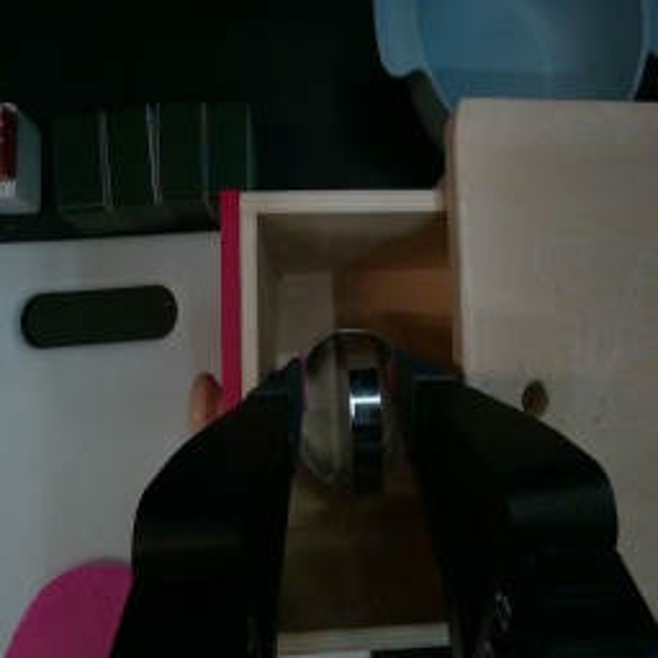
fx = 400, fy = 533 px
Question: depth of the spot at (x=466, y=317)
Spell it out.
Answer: one hundred nineteen millimetres

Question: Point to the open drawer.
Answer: (x=237, y=335)

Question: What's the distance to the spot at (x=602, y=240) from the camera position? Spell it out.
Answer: one hundred twenty-five millimetres

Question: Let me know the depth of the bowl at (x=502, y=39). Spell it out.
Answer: two hundred forty-two millimetres

